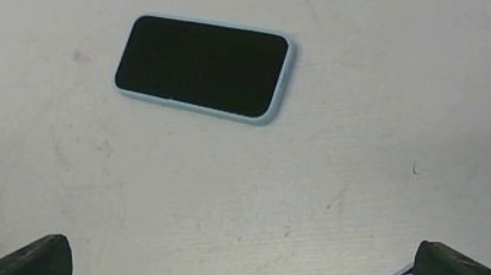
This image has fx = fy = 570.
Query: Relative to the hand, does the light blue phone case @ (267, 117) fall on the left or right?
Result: right
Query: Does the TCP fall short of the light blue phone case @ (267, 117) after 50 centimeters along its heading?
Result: Nope
